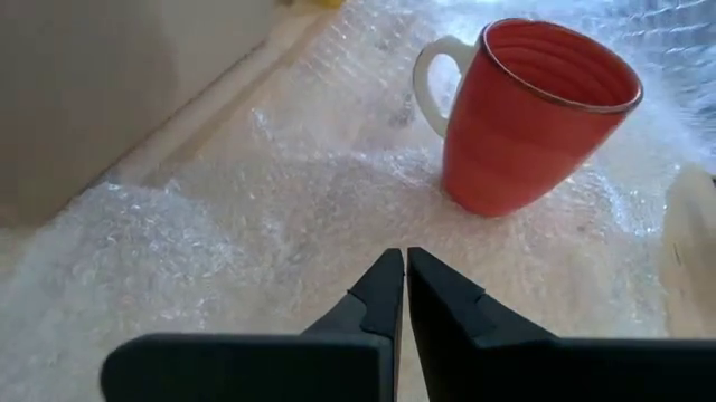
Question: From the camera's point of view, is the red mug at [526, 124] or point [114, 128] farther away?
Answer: Point [114, 128] is farther.

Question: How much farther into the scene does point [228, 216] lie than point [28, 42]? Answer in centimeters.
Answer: That's about 6.4 centimetres.

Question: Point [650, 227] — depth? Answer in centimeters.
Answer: Point [650, 227] sits about 27.6 centimetres away.

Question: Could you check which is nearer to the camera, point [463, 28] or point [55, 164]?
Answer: It looks like point [55, 164] is nearer.

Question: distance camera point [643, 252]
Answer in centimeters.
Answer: It's 25.9 centimetres away.

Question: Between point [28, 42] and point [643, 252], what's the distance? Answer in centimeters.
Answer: roughly 38.1 centimetres

